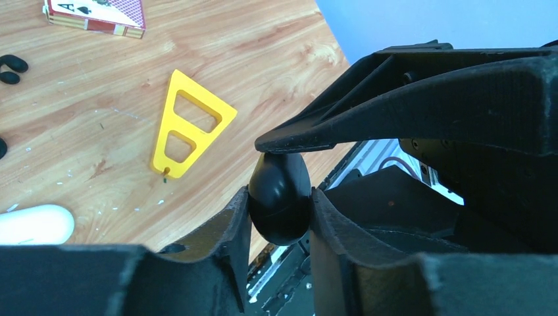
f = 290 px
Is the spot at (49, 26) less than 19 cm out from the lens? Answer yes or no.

No

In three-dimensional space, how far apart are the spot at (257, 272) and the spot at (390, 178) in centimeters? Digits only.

28.5

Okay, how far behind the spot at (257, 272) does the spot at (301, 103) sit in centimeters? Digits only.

11.4

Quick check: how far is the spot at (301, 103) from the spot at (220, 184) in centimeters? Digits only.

21.6

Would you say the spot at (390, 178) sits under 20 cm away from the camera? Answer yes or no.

Yes

